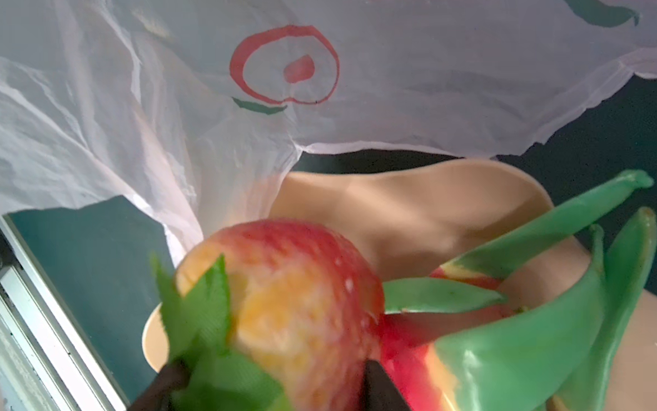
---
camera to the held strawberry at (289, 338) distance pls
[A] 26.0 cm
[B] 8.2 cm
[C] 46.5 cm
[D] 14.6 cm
[B]
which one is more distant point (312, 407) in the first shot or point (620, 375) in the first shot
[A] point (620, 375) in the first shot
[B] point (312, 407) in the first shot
[A]
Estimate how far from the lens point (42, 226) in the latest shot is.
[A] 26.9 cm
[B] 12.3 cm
[A]
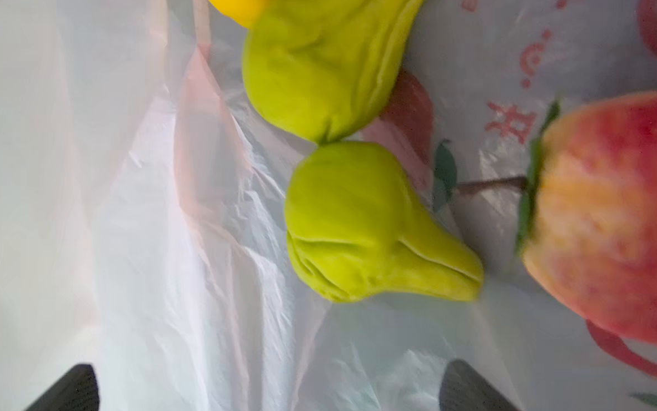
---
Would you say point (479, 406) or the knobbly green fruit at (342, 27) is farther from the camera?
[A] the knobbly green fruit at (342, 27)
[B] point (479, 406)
[A]
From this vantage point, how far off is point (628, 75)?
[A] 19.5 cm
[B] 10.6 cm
[B]
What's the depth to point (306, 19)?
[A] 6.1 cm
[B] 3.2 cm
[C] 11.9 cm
[C]
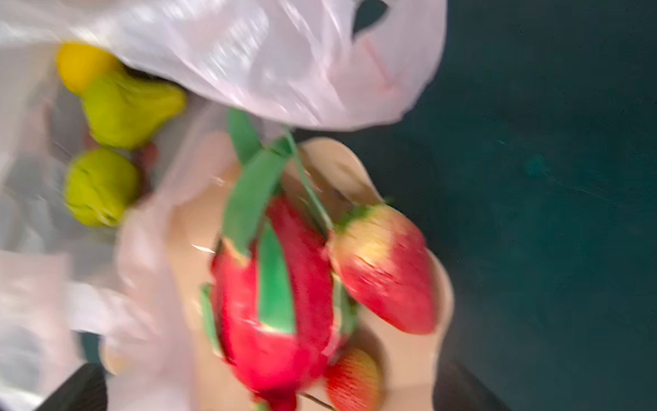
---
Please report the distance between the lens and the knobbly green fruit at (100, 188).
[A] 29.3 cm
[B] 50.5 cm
[A]
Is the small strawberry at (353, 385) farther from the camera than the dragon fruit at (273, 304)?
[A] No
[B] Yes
[B]
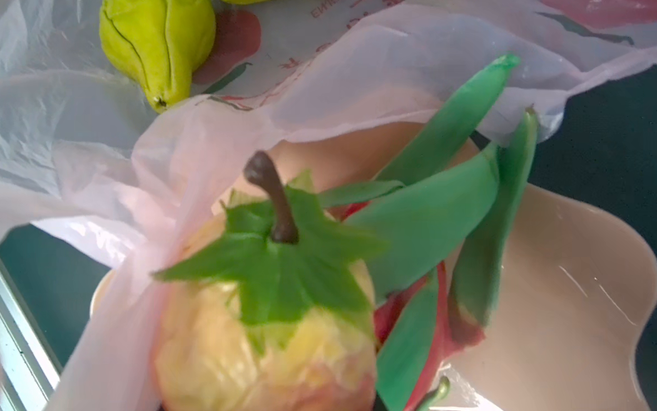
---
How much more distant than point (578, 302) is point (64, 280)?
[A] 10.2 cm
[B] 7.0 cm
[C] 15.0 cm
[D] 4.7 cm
[B]
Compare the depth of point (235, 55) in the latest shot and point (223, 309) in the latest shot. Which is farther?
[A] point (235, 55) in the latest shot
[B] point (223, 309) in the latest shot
[A]
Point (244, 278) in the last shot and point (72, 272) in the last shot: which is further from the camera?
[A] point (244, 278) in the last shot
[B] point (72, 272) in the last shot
[B]
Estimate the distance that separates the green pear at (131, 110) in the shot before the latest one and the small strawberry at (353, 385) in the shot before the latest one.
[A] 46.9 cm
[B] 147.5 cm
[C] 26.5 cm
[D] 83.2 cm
[C]
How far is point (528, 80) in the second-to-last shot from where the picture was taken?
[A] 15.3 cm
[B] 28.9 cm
[B]
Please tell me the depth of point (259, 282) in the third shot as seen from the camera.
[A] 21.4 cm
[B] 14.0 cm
[A]
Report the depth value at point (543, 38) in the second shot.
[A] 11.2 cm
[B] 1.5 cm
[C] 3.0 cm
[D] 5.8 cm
[A]
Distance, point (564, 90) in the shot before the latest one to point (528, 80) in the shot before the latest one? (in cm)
2.2 cm
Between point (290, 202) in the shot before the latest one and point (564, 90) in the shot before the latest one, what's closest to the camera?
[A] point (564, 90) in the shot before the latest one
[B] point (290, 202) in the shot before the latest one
[B]
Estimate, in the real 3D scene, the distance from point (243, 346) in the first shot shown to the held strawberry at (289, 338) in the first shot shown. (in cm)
1.0 cm
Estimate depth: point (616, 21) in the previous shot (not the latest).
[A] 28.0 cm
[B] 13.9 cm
[A]
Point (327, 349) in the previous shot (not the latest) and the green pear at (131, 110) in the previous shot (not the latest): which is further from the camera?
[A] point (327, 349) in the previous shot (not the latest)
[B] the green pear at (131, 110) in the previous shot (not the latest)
[B]
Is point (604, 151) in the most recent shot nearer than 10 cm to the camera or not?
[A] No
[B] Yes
[A]
